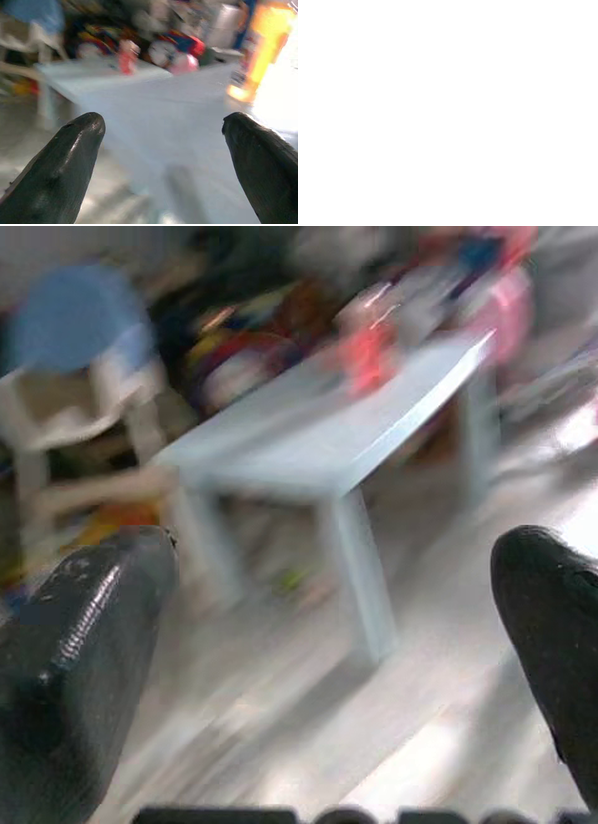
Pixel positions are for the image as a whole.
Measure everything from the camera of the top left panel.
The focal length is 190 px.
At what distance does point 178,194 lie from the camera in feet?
0.55

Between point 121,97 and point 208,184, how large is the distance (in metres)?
0.19

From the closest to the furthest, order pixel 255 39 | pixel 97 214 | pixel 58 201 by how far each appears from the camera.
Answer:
1. pixel 58 201
2. pixel 255 39
3. pixel 97 214

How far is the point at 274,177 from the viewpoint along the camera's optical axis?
0.07 metres

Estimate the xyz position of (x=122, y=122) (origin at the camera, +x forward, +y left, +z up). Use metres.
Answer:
(0.250, 0.035, -0.016)

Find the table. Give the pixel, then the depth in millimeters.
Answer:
(177, 121), 267 millimeters

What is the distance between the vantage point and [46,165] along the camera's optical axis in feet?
0.20

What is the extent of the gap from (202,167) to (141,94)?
0.572 feet

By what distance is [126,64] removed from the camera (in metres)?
1.15

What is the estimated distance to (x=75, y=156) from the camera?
0.07 m

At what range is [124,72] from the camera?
116.5cm

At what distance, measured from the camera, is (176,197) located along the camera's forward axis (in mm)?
167

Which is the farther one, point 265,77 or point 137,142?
point 265,77

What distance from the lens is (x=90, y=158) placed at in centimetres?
8.5

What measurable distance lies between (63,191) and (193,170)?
14.8 centimetres

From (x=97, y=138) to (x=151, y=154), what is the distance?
123mm

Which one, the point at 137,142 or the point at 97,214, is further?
the point at 97,214

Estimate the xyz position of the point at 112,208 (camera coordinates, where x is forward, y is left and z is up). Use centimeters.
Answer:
(89.5, 17.2, -46.4)
